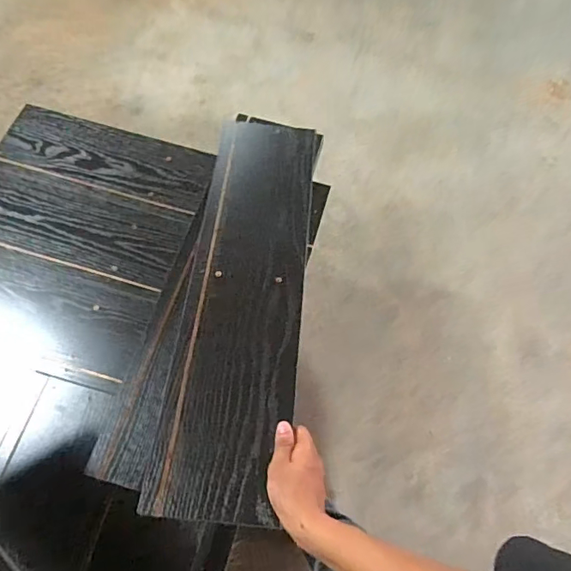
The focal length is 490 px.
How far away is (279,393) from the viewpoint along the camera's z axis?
648 millimetres

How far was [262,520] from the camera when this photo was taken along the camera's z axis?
0.569 metres

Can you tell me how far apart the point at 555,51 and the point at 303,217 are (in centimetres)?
143.1

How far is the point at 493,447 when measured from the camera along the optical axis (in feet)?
4.365

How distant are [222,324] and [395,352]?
2.773 feet

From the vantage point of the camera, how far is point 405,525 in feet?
4.015

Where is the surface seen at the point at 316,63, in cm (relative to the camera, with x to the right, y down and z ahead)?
(11.4, -81.0, 177.5)

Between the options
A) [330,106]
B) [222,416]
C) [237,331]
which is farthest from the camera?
[330,106]

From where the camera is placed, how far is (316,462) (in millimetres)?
585

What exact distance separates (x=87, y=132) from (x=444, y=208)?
3.470 feet

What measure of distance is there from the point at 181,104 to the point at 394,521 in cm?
154.0

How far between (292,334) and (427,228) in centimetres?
98.1

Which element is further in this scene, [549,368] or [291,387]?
[549,368]

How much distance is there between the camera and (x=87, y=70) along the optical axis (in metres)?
1.771

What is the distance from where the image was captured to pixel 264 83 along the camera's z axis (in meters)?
1.801

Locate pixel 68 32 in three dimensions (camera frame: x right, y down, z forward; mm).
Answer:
(-821, -957, 1835)

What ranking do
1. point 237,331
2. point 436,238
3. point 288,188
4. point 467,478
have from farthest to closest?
1. point 436,238
2. point 467,478
3. point 288,188
4. point 237,331

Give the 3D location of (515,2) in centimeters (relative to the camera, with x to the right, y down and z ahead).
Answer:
(83.6, -102.9, 176.4)

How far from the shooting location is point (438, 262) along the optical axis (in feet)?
4.906

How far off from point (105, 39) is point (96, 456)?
167.4 cm

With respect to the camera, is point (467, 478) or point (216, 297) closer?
point (216, 297)

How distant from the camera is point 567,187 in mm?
1584

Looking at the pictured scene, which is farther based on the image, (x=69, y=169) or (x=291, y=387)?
(x=69, y=169)
